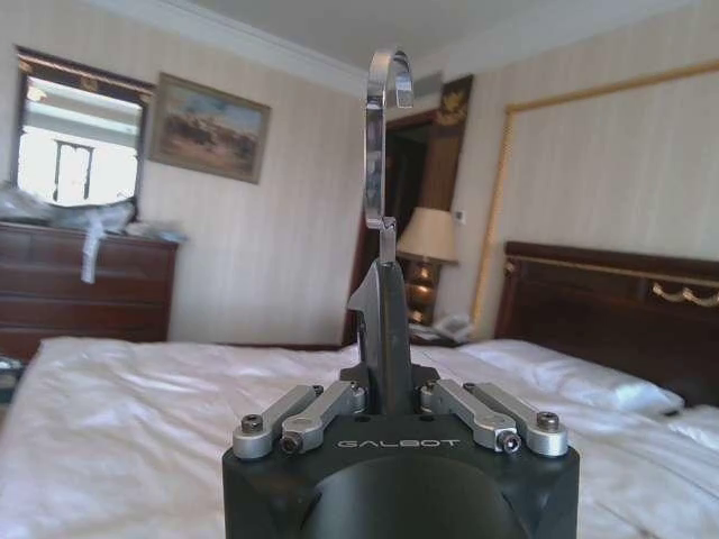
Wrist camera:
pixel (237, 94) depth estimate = 3.36 metres
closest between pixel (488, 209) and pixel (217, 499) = pixel (217, 499)
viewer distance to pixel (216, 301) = 3.50 metres
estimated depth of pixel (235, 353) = 1.53 metres
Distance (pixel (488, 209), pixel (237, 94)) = 2.08 metres
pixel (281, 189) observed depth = 3.64 metres
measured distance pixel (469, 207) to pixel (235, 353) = 1.91 metres
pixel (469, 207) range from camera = 2.88 metres
